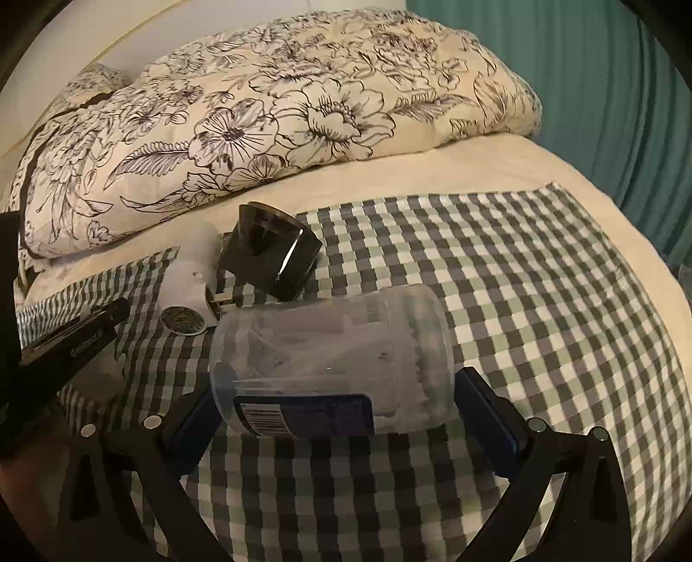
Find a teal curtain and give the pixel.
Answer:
(606, 108)

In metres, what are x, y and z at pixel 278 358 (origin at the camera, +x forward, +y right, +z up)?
(0.093, -0.024, -0.025)

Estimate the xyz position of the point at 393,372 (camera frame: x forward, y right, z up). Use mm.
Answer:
(89, 17, -29)

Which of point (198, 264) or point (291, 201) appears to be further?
point (291, 201)

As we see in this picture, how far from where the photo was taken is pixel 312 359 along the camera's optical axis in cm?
9.1

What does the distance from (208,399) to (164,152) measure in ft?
0.954

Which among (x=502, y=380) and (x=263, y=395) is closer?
(x=263, y=395)

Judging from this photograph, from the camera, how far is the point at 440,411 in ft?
0.302

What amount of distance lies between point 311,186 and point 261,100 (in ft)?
0.403

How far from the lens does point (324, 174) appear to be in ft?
0.936

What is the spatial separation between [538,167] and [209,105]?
1.369 ft

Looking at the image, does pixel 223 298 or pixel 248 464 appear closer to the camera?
pixel 248 464

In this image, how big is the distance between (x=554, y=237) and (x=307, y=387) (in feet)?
0.718

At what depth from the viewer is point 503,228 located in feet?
0.603

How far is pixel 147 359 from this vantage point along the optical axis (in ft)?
0.515

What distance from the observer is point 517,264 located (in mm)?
159

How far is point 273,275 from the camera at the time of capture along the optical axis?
15.5 centimetres

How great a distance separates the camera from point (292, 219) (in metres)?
0.154
